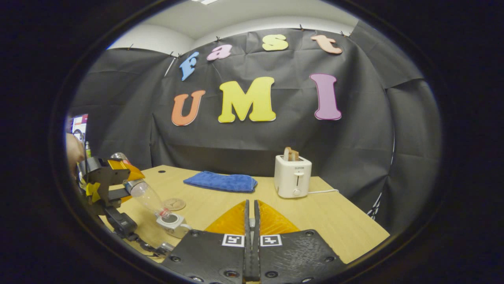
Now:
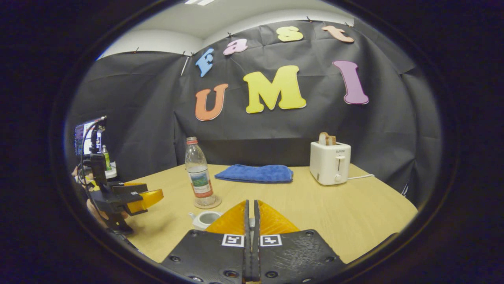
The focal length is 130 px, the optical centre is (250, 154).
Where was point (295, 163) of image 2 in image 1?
[261, 173]
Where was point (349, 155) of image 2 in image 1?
[309, 171]
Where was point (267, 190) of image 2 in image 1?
[229, 198]
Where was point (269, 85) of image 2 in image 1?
[242, 96]
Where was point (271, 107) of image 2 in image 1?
[241, 118]
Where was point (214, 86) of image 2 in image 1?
[192, 91]
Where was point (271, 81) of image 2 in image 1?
[245, 92]
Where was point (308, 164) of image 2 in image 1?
[273, 175]
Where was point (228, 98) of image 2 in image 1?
[203, 105]
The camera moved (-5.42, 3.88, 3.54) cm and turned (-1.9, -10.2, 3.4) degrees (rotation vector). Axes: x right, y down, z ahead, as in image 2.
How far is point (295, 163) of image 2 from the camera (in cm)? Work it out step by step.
Match in image 1: (261, 173)
Lens distortion: small
Corrected for the turn = (261, 173) rotated by (1.9, 10.2, -3.4) degrees = (286, 168)
Parallax in x = 286 - 295 = -9 px, too small to triangulate
Depth by eye ≈ 73.0 cm
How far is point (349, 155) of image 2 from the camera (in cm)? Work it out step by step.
Match in image 1: (309, 171)
Lens distortion: too large to triangulate
Depth by eye ≈ 37.2 cm
